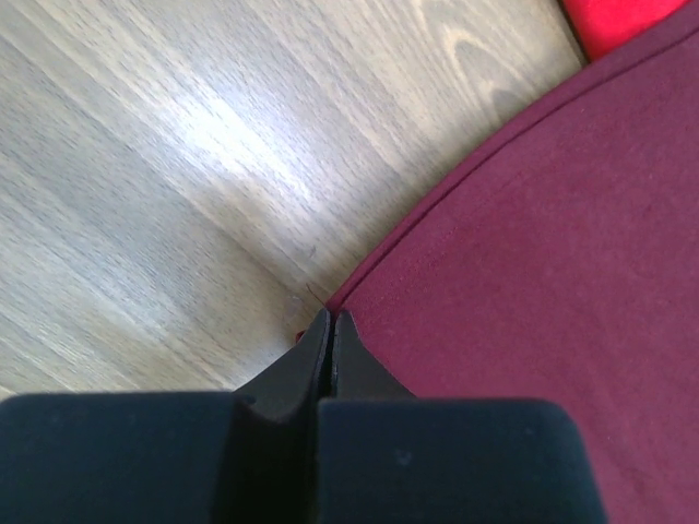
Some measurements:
<question>Which sits further from the lens, the maroon t-shirt at (546, 240) or the spot at (211, 362)?
a) the spot at (211, 362)
b) the maroon t-shirt at (546, 240)</question>
<answer>b</answer>
<question>Which sits further from the lens, the spot at (430, 316) or the spot at (190, 102)?
a) the spot at (430, 316)
b) the spot at (190, 102)</question>
<answer>a</answer>
<question>Which sits further from the lens, the spot at (328, 467) or the spot at (280, 135)?
a) the spot at (328, 467)
b) the spot at (280, 135)</question>
<answer>b</answer>
<question>How far does the camera sit from the spot at (40, 296)?
a) 27.4 centimeters
b) 15.1 centimeters</question>
<answer>b</answer>
<question>Depth estimate for the spot at (177, 346), please.
a) 4.0 centimeters
b) 8.1 centimeters
c) 33.8 centimeters
d) 16.6 centimeters</question>
<answer>d</answer>
<question>Between the maroon t-shirt at (546, 240) and the spot at (40, 296), what's the distance?
a) 20.8 centimeters
b) 9.5 centimeters</question>
<answer>a</answer>
